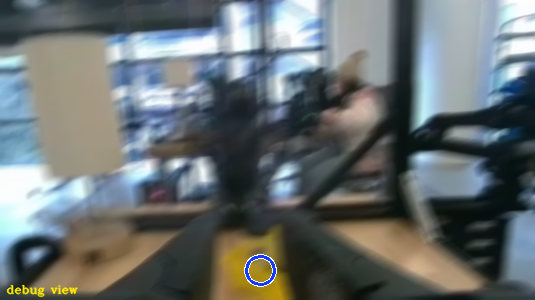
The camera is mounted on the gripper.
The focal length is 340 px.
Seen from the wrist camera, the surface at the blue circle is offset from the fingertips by 45 mm to the right.
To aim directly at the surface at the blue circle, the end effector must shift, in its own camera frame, down.
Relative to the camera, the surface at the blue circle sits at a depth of 473 mm.
